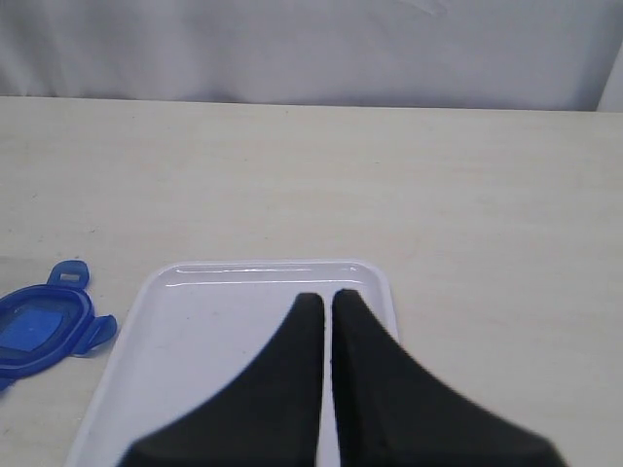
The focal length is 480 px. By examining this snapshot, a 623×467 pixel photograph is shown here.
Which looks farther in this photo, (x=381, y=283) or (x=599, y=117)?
(x=599, y=117)

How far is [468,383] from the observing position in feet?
1.048

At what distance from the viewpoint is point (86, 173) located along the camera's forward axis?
0.553 metres

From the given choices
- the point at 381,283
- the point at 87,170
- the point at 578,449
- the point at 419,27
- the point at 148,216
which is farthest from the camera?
the point at 419,27

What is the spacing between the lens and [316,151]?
58.7 cm

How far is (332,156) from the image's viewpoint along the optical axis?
57.5cm

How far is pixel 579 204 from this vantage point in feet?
1.586

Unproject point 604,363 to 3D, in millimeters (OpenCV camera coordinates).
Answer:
(201, 102, 331)

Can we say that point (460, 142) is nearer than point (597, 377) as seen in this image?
No

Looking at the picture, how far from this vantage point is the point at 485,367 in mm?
330

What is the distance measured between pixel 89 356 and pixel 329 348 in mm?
172

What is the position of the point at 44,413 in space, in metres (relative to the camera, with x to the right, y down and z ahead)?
(-0.171, 0.128, 0.311)

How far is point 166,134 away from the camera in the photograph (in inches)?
24.85

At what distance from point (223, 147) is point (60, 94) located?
32.9cm

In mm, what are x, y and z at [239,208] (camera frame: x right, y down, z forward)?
(-72, -6, 490)

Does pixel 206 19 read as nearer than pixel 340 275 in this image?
No

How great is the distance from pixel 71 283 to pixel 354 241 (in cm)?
24.5

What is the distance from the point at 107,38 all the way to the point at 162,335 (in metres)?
0.507

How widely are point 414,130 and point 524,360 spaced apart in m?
0.361

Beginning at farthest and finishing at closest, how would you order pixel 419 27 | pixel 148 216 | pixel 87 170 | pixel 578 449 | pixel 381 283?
pixel 419 27, pixel 87 170, pixel 148 216, pixel 381 283, pixel 578 449

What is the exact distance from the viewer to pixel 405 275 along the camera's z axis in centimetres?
40.4

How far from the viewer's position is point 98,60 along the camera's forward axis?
710 mm

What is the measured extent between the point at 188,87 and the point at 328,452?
0.580 metres
